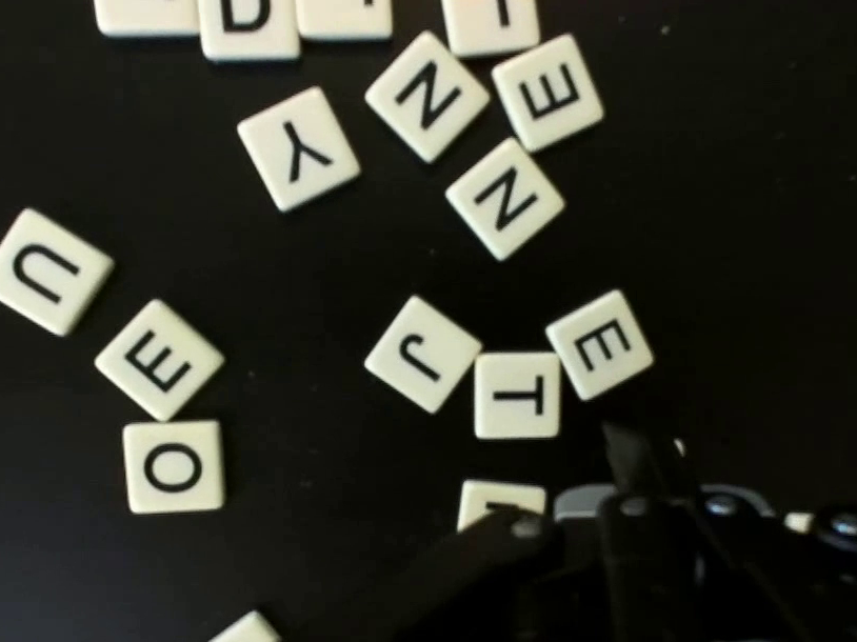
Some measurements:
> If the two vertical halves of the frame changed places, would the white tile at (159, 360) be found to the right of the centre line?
Yes.
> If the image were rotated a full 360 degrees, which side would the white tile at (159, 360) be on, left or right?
Left.
